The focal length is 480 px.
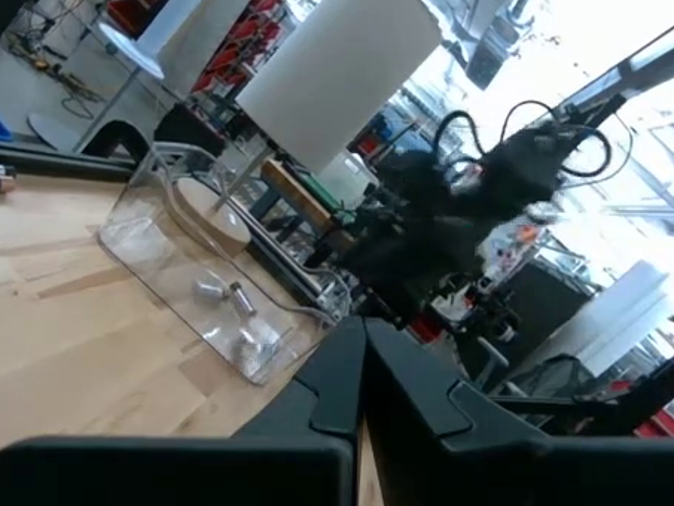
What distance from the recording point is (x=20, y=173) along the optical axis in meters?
0.444

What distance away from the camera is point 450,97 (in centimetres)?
470.5

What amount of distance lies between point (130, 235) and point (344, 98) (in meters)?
0.324

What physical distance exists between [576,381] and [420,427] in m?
3.156

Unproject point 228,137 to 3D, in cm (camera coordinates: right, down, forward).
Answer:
(-104.7, -110.7, 461.8)

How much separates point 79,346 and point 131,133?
398 mm

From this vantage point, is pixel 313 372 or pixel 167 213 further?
pixel 167 213

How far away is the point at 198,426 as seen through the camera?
0.368 metres

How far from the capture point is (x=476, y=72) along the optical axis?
4497 millimetres

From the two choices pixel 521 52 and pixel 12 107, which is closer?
pixel 12 107

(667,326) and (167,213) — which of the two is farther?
(667,326)

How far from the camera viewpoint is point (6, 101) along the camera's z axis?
2.821m

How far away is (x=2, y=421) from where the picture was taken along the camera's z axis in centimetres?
25.3

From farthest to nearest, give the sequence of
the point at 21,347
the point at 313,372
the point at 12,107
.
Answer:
1. the point at 12,107
2. the point at 21,347
3. the point at 313,372

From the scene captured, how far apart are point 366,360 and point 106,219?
1.484 feet

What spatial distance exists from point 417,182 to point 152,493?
0.465 m

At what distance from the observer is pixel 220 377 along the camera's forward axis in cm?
44.2

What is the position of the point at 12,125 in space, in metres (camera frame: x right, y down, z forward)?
(-1.823, -0.715, 2.641)

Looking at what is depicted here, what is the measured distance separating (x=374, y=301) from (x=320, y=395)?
70.5 cm

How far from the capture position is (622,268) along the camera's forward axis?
4489mm

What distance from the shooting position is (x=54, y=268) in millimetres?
380

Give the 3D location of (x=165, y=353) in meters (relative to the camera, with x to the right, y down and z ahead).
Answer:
(-0.147, 0.086, 0.407)

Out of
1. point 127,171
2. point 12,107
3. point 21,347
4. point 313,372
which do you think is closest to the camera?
point 313,372
